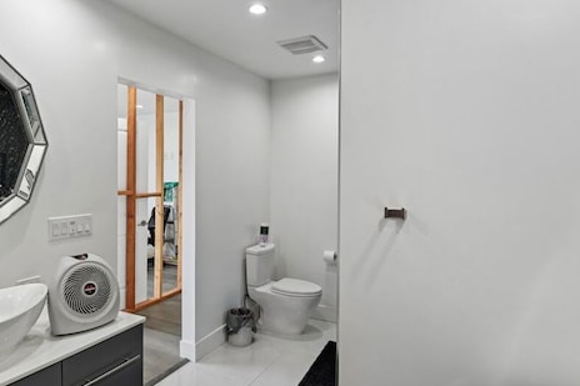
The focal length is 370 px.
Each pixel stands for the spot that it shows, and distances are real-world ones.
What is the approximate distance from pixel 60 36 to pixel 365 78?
1.62 meters

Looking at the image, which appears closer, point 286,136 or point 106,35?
point 106,35

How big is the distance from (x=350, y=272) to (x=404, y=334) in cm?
30

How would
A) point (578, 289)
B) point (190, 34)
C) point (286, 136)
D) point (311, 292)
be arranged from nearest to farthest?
point (578, 289)
point (190, 34)
point (311, 292)
point (286, 136)

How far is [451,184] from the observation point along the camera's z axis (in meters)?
1.41

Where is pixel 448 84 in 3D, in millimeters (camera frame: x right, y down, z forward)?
(572, -399, 1399)

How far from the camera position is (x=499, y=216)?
1.37 meters

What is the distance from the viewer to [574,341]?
132cm

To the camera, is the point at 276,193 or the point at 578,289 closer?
the point at 578,289

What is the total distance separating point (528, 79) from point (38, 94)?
6.98 ft

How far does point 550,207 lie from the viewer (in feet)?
4.33

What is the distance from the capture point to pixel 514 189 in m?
1.35

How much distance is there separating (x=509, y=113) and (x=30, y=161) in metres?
2.08

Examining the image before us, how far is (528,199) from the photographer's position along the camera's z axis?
1337 millimetres

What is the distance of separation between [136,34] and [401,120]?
6.17 feet

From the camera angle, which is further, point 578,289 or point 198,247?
point 198,247

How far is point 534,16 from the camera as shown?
130cm

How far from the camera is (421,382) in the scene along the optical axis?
1.47 metres

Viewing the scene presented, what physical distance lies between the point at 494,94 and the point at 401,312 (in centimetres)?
86

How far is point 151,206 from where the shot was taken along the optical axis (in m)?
5.00

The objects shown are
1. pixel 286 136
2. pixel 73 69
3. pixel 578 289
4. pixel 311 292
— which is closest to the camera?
pixel 578 289

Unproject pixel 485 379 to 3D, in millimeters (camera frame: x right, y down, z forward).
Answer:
(684, 655, 1400)

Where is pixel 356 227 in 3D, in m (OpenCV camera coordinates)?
(0.26, 0.14, 1.53)
